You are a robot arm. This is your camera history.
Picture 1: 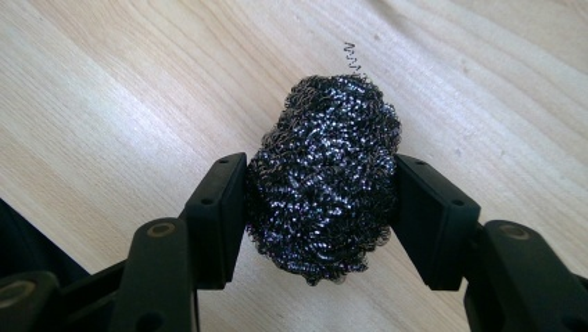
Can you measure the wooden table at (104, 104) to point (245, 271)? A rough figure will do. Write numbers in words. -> Twelve centimetres
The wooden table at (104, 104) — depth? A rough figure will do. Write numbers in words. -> Sixteen centimetres
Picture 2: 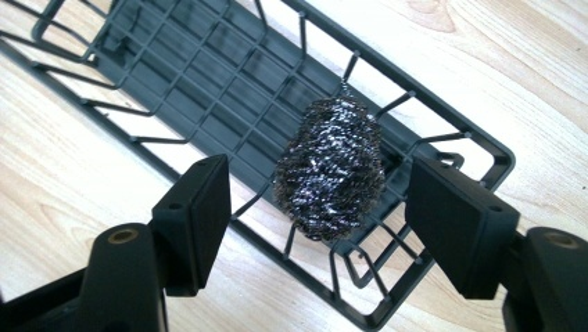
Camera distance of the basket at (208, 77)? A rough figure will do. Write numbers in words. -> Twenty centimetres
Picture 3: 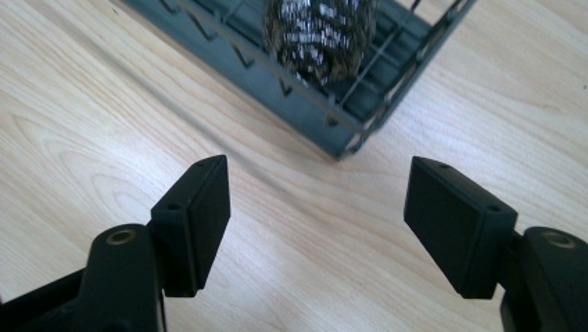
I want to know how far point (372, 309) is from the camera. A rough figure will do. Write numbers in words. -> Twenty centimetres
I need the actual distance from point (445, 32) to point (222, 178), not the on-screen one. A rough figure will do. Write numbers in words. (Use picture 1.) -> Fourteen centimetres
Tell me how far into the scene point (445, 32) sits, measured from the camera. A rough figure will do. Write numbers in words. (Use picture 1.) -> Fifteen centimetres
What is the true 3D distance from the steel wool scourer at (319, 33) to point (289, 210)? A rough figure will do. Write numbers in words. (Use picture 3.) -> Twelve centimetres
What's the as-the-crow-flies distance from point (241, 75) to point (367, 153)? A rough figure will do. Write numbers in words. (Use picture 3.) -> Ten centimetres
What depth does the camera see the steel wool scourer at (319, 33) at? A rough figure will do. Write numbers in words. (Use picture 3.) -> Twelve centimetres
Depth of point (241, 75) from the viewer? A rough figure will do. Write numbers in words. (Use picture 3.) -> Twenty centimetres
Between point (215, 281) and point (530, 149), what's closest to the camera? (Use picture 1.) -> Point (215, 281)
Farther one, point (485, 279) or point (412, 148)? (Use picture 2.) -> Point (412, 148)
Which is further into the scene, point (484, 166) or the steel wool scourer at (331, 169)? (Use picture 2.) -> Point (484, 166)
